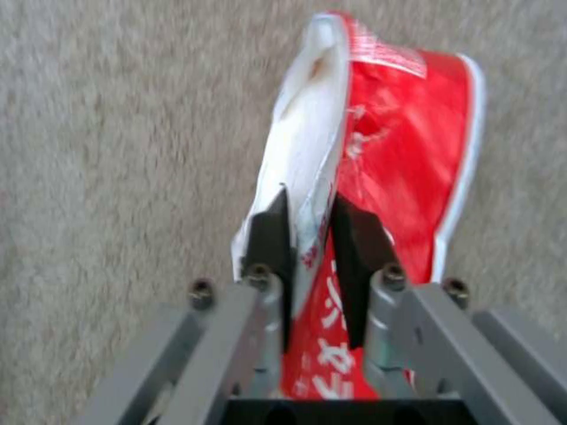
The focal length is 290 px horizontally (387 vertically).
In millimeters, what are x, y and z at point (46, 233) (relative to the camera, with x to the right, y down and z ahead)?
(-135, 9, 160)

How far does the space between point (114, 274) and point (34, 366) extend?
5.5cm

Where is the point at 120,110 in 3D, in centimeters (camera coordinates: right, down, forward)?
(-9.6, -4.5, 16.6)

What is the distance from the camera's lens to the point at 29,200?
0.537 feet

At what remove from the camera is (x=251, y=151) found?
0.506 feet

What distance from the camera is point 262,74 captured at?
0.160 metres

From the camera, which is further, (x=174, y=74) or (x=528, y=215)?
(x=174, y=74)

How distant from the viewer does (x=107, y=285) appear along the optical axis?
15.2 cm

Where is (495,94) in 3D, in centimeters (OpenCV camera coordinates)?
(10.9, -4.6, 14.5)

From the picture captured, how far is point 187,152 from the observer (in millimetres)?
158

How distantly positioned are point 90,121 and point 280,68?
115 millimetres

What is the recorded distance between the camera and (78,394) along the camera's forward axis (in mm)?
146

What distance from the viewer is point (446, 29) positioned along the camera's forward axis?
15.4 centimetres

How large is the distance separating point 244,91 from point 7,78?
15.2 centimetres

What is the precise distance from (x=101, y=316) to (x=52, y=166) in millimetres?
74

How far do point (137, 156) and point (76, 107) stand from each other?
0.159 ft

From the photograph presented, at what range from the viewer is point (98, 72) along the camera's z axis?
171mm

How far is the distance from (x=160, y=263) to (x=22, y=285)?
8.1 centimetres

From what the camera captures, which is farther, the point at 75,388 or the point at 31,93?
the point at 31,93

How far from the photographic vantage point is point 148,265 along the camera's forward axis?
0.497 feet
